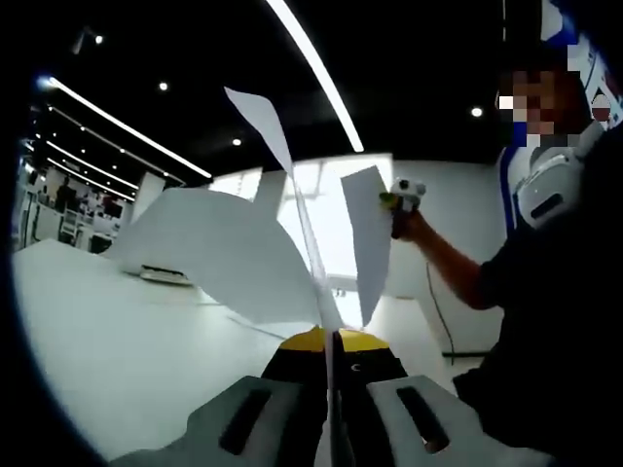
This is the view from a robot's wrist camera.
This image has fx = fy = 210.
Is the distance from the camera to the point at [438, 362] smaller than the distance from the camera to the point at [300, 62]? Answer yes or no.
Yes
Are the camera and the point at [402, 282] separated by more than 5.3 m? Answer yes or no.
No
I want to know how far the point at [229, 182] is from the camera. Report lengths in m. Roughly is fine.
Somewhere near 4.0 m.
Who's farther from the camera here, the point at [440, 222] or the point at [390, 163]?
The point at [390, 163] is the more distant one.
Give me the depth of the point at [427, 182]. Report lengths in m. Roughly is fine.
About 2.3 m from the camera.
